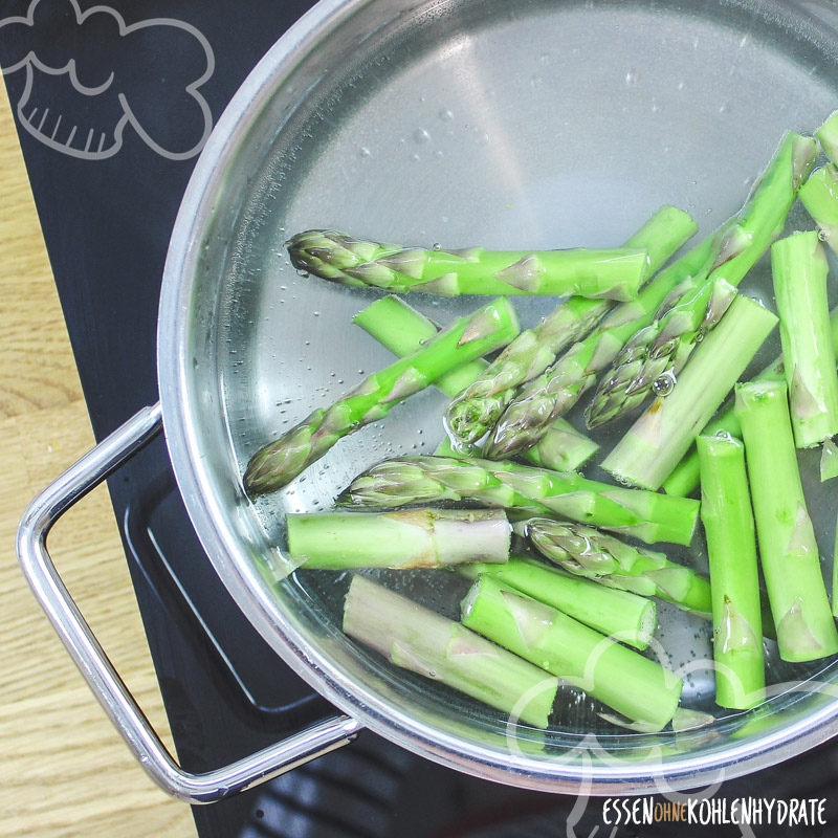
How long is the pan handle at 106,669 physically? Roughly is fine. My estimate is 10 centimetres.
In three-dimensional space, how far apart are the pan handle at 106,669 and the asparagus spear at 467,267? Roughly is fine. Approximately 15 centimetres.
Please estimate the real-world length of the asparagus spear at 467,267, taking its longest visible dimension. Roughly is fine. My estimate is 11 centimetres.
